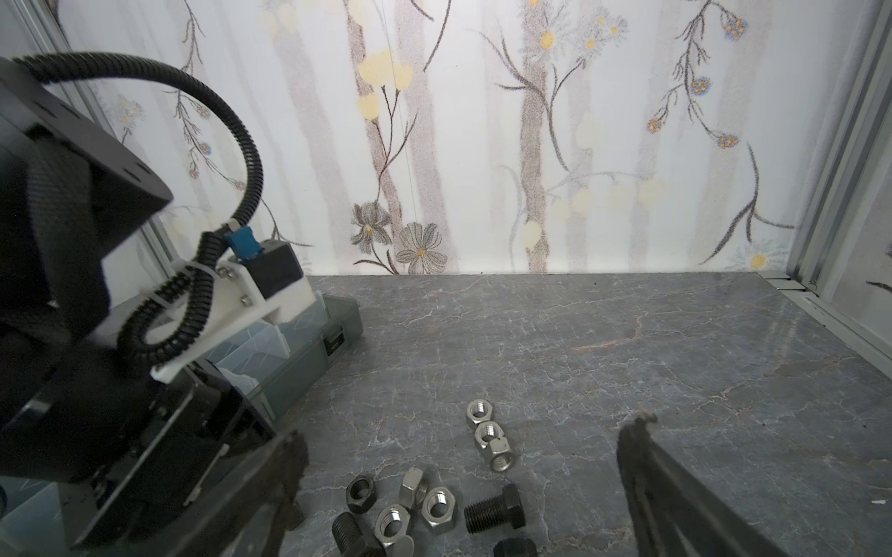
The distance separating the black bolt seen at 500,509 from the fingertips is 17 centimetres.
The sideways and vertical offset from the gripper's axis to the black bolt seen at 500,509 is 3 centimetres right and 15 centimetres down.
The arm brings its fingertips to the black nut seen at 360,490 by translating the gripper 8 centimetres left, 18 centimetres down and 9 centimetres forward.
